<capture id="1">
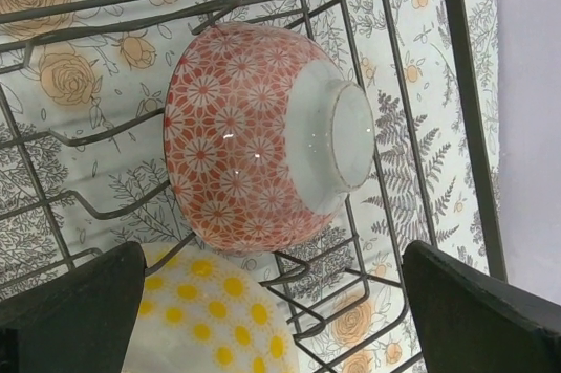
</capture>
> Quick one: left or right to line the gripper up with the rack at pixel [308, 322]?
right
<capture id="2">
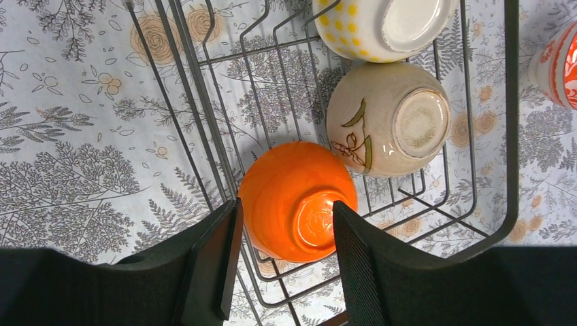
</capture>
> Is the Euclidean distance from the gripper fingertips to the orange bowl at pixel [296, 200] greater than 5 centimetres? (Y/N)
Y
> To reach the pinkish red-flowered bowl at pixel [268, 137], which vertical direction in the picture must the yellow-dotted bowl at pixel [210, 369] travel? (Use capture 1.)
up
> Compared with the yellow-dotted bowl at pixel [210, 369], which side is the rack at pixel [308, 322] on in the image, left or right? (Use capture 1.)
right
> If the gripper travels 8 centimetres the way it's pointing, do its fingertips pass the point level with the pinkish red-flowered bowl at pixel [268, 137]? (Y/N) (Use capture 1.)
Y
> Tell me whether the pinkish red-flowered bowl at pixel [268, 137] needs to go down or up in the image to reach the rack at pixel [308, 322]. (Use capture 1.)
down
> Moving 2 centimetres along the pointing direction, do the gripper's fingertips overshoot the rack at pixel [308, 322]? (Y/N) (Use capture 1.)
N
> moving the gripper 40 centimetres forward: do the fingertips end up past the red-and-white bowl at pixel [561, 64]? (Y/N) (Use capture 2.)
Y
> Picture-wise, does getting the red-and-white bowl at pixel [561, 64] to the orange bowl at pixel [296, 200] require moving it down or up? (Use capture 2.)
down
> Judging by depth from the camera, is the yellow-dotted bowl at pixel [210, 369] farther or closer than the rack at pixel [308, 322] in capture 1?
closer
